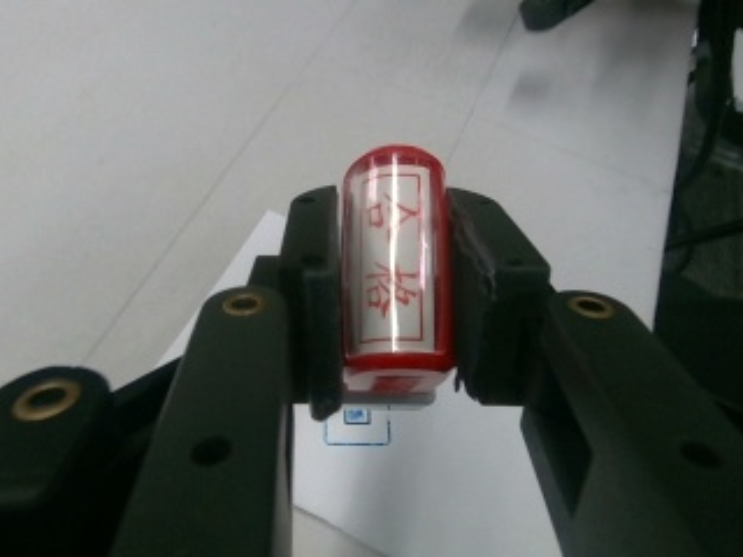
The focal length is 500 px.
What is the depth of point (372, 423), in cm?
18.0
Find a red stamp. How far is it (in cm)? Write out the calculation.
Location: (393, 263)
Endpoints: (394, 144), (398, 393)
Size in pixels = sqrt((398 - 394)^2 + (393 - 144)^2) = 249 px
True size ≈ 5.2 cm
Distance = focal length * true size / size in pixels = 500 * 5.2 / 249 = 10.4 cm
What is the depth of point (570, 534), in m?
0.069
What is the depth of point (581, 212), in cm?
23.8
